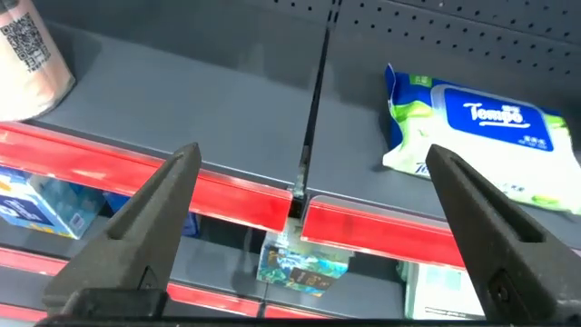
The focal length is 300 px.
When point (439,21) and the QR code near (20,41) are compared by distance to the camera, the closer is the QR code near (20,41).
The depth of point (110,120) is 10.5 in.
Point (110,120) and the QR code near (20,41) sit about 3.1 in from each other.
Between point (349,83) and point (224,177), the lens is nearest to point (224,177).
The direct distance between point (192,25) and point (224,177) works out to 9.0 in.
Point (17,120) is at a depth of 9.6 in.
